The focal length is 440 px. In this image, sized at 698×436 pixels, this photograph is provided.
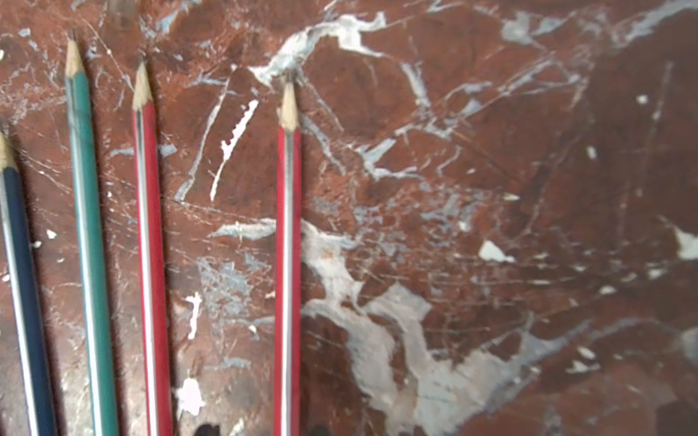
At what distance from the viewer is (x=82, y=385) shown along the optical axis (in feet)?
0.420

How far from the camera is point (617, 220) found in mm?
135

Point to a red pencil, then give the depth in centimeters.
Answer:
[287,271], 12.9 centimeters

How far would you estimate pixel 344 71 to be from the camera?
0.443 feet

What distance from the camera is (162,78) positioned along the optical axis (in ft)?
0.438

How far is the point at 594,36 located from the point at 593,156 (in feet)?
0.104

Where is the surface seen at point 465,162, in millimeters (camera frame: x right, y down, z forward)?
(31, -15, 135)

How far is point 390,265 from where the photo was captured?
133mm

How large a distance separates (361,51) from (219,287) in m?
0.079

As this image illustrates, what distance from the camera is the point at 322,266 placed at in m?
0.132

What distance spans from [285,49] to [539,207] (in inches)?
3.29

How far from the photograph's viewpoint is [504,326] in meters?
0.133

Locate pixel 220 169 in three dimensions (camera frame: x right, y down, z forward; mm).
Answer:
(-40, -14, 132)

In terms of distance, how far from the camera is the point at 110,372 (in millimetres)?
125

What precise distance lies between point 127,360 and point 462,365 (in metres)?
0.097
